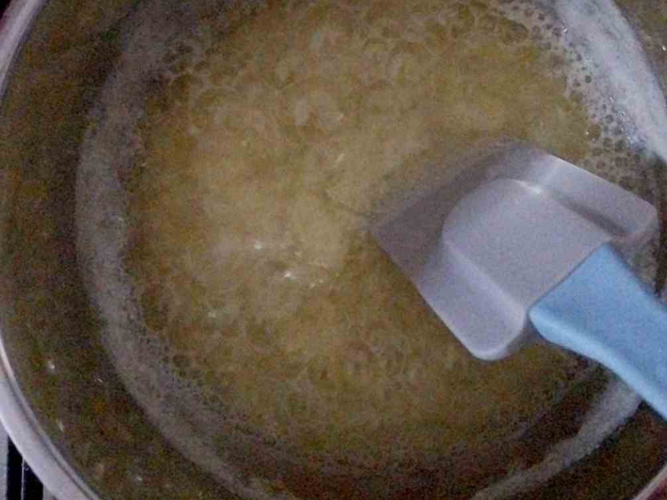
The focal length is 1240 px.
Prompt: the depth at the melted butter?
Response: 347 mm from the camera.

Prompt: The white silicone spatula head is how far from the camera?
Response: I'd say 307 mm.

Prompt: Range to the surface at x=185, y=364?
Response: Somewhere near 350 mm.

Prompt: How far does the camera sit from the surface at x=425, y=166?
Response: Close to 349 mm.

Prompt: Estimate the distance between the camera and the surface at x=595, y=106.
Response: About 359 mm.

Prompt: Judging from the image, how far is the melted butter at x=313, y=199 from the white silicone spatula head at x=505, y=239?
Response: roughly 65 mm

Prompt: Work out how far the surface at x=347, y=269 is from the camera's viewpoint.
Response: Its depth is about 346 mm.

